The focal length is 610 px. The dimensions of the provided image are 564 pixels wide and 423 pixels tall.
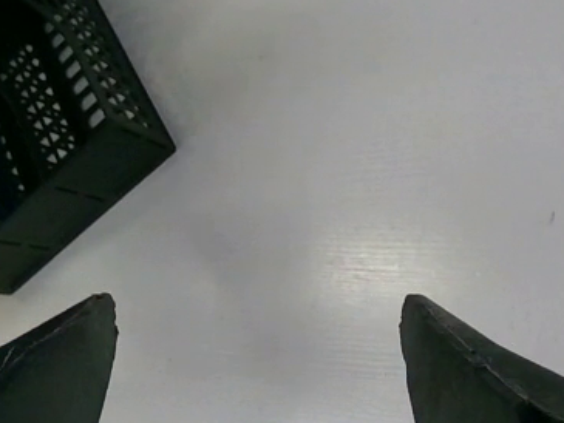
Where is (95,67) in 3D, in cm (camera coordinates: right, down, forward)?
(-16.7, -12.9, 54.5)

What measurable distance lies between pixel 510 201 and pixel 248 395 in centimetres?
25.4

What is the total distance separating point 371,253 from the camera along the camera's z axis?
0.463 metres

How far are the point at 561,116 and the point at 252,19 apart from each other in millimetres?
276

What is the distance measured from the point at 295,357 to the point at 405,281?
107 mm

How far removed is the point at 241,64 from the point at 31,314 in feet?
1.094

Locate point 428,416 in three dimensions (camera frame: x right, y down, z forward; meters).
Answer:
(0.029, 0.041, 0.119)

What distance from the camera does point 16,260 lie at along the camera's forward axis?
0.582m

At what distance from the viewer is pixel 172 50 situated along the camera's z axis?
587 millimetres

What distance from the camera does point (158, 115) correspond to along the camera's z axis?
0.579 metres

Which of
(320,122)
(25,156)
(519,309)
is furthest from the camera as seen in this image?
(25,156)

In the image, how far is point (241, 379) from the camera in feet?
1.632

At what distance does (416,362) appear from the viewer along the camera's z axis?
0.129 m

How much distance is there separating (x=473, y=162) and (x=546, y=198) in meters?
0.056

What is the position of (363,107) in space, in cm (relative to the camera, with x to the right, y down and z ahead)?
(6.5, -8.3, 48.6)

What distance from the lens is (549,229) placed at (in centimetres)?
41.0

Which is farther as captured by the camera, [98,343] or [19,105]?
[19,105]

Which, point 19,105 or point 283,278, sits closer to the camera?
point 283,278

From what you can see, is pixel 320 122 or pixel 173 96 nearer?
pixel 320 122

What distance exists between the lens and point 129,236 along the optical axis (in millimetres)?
575

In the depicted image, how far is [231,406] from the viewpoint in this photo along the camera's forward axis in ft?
1.634

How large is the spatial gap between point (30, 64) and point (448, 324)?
2.139 feet

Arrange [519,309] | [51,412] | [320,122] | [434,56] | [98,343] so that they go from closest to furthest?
1. [51,412]
2. [98,343]
3. [519,309]
4. [434,56]
5. [320,122]
